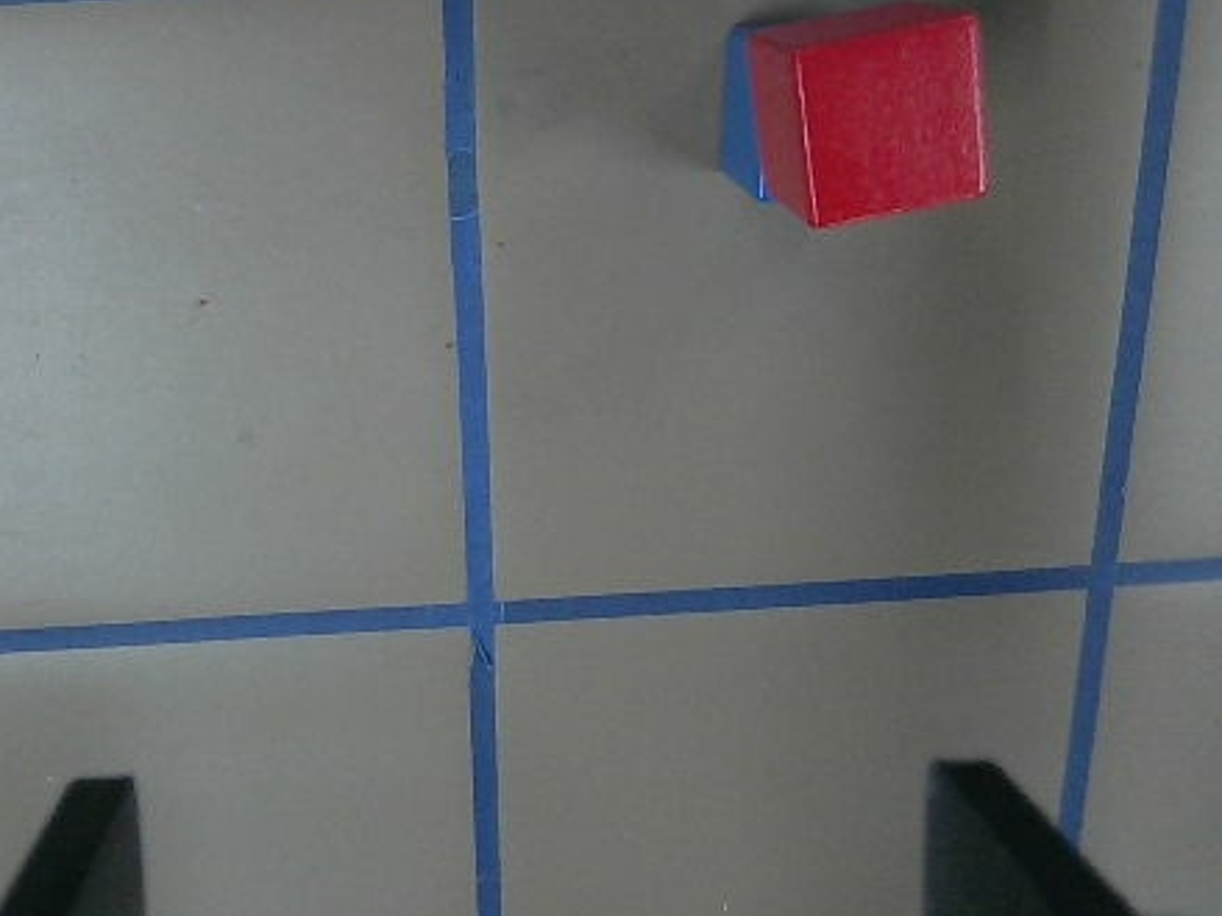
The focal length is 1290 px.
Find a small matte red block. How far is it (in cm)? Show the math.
Position in the image: (872, 96)
Edge pixels: (760, 133), (982, 93)
Span in the image = √((982 − 760)² + (133 − 93)²) = 226 px
True span ≈ 6.1 cm
Distance = focal length × true span ÷ span in the image = 1290 × 6.1 ÷ 226 = 34.8 cm
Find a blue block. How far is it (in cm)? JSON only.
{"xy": [741, 162], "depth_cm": 41.5}
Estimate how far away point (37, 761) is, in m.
0.510
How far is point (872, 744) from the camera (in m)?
0.516
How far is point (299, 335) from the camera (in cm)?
45.9
